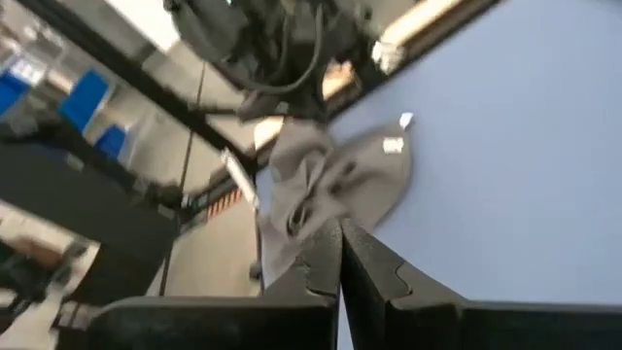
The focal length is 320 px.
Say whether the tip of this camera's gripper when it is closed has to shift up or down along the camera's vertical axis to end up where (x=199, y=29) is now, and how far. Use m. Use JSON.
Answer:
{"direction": "up", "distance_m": 0.154}

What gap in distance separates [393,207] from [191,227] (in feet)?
7.82

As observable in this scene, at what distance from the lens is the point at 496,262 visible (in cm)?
37.9

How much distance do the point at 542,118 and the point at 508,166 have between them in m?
0.09

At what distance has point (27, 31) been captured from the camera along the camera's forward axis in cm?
370.3

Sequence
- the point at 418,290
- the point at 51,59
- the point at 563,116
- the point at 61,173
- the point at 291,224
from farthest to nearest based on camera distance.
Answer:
1. the point at 51,59
2. the point at 61,173
3. the point at 291,224
4. the point at 563,116
5. the point at 418,290

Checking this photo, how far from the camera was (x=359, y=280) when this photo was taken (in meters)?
0.08

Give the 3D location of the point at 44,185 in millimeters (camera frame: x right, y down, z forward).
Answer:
(-1728, 57, 2027)

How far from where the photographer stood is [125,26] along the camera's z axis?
4.14 metres

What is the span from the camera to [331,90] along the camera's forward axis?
767 mm

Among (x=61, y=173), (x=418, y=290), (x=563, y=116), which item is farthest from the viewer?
(x=61, y=173)

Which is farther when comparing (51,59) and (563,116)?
(51,59)

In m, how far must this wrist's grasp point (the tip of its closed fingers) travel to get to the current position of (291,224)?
0.46

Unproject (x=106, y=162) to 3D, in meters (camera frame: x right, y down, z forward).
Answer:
(-0.483, -0.032, 0.742)

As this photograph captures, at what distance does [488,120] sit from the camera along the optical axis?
487mm

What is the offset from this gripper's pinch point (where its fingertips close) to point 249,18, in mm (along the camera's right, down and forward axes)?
(-72, -177, 207)

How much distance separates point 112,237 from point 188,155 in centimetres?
149.6

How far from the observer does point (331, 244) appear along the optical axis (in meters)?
0.08

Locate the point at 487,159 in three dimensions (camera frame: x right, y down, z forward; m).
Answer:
(0.256, -0.024, 0.454)

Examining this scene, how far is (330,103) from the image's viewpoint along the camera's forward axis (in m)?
0.73

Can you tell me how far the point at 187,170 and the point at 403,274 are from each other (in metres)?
3.60

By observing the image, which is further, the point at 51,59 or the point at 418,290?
the point at 51,59

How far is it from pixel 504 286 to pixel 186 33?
0.43m

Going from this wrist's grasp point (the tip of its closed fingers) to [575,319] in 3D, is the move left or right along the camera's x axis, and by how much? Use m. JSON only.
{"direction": "right", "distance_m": 0.019}

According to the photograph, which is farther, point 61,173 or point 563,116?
point 61,173

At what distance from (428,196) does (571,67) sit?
274mm

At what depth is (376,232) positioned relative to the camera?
0.50m
